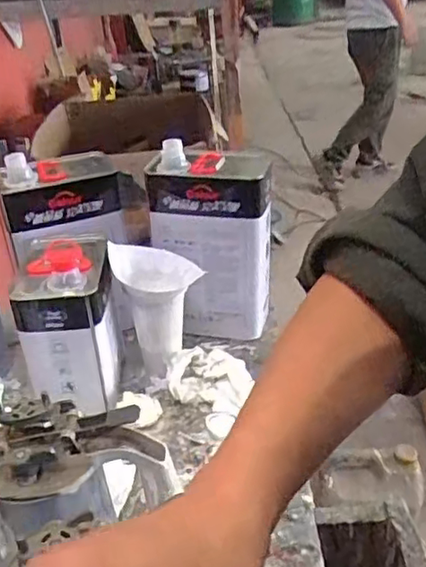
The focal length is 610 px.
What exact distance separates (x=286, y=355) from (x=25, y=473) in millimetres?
314

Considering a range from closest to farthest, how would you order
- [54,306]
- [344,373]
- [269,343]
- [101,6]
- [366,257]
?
[344,373], [366,257], [54,306], [269,343], [101,6]

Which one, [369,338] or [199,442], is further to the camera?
[199,442]

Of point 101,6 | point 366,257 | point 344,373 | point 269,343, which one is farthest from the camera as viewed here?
point 101,6

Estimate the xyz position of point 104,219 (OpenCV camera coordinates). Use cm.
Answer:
(-15.4, -9.1, 87.5)

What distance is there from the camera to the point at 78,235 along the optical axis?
85.9cm

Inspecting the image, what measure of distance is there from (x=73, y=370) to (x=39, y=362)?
4.3 cm

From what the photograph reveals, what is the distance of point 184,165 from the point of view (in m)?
0.864

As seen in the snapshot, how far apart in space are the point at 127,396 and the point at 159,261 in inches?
7.71

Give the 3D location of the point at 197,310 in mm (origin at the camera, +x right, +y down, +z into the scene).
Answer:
(-23, 42, 923)

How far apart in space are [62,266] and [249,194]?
0.263 metres

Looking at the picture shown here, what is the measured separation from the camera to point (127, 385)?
2.834 ft

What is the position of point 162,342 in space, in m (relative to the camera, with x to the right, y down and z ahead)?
(-0.070, 0.082, 0.846)

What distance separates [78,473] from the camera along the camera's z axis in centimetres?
52.4

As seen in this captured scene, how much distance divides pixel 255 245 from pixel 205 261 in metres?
0.074

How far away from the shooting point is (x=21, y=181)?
2.744 ft

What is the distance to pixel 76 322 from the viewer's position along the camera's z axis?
2.387 feet

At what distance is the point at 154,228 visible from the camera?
879mm

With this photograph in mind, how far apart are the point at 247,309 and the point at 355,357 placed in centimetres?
61.2

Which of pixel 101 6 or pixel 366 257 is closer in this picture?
pixel 366 257

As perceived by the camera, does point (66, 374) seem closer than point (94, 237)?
Yes

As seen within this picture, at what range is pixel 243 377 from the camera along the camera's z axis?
811 millimetres

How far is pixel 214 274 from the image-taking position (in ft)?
2.909
